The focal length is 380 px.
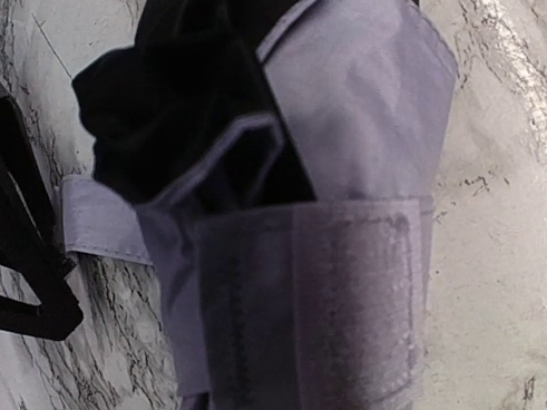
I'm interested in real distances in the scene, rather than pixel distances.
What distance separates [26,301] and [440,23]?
23.0 cm

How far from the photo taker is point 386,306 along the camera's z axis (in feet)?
0.203

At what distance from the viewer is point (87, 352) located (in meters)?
0.154

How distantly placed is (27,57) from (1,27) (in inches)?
2.41

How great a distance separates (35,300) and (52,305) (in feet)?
0.286

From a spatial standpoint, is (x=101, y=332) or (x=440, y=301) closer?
(x=440, y=301)

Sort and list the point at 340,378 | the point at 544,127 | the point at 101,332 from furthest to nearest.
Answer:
the point at 101,332 > the point at 544,127 > the point at 340,378

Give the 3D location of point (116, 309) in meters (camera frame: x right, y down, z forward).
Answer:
(-0.066, 0.043, 0.145)

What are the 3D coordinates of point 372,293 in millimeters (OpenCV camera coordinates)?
(17, 15, 61)

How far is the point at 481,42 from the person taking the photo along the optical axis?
92 mm

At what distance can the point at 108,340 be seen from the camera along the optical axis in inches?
5.81

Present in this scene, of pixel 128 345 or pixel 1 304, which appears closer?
pixel 1 304

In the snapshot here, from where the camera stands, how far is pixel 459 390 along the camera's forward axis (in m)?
0.095

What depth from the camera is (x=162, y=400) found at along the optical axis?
13.7 cm

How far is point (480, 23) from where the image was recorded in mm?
91

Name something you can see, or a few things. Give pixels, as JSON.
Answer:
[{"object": "lavender fabric", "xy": [360, 87]}]

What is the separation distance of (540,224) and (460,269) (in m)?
0.027

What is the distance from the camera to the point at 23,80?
0.575 feet
